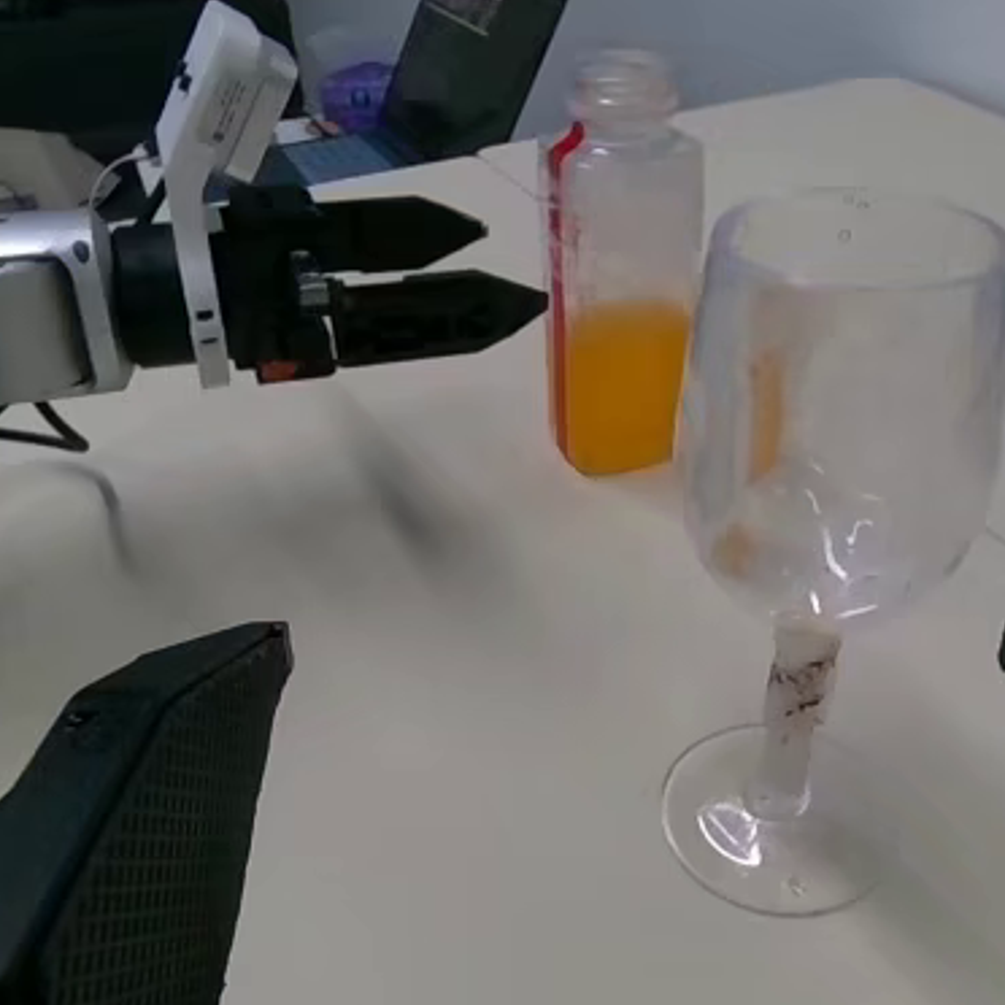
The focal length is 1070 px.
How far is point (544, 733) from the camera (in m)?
0.338
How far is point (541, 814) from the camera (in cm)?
31.3
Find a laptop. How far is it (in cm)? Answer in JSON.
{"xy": [484, 25], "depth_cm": 105.8}
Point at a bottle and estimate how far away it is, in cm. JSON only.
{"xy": [622, 176], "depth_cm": 36.4}
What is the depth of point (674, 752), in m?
0.330
